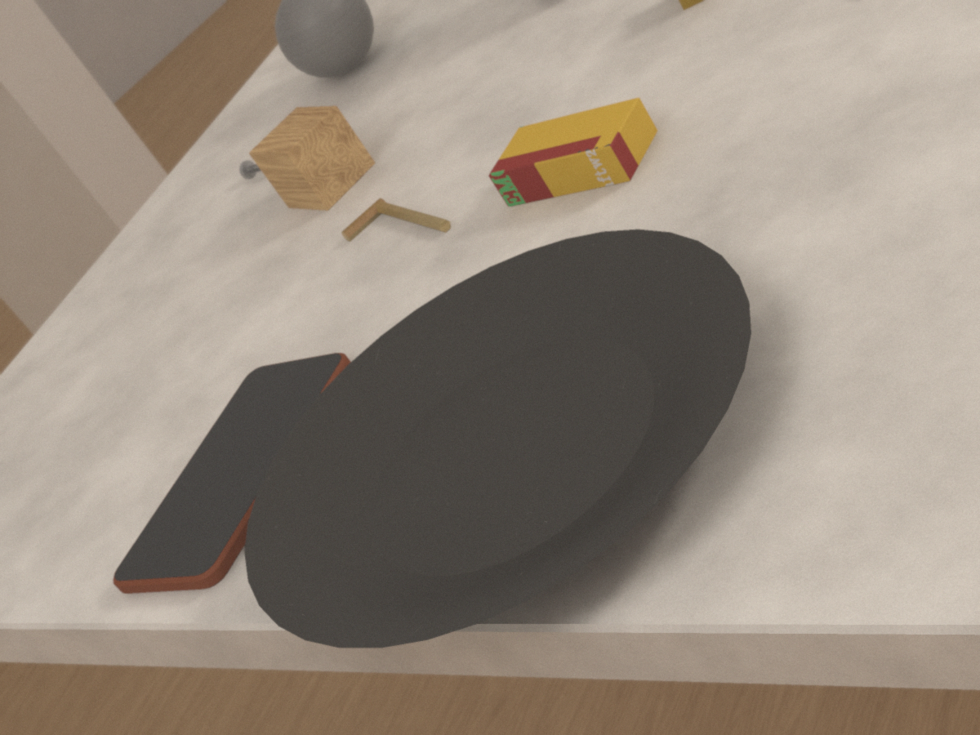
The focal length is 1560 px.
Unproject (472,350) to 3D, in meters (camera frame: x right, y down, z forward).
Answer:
(-0.008, -0.007, 0.684)

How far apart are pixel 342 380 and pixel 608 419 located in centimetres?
14.8

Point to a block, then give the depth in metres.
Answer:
[312,158], 0.895 metres

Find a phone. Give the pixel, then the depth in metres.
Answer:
(224, 481), 0.712 metres

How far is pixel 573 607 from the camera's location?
0.54 metres

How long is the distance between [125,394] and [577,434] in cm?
34.9

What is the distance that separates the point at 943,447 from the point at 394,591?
207mm

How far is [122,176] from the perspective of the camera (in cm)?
206.9

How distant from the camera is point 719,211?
682mm

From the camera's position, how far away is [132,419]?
83.2cm

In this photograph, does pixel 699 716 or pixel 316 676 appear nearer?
pixel 699 716

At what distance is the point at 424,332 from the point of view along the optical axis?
0.70 m

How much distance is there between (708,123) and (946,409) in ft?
0.89

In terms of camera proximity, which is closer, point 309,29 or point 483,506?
point 483,506

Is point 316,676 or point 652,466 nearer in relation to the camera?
point 652,466

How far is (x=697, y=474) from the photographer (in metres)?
0.56

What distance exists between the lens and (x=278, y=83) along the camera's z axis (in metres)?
1.13

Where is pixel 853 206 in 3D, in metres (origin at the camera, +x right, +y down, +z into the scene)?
(0.147, -0.065, 0.631)

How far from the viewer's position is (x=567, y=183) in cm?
76.1
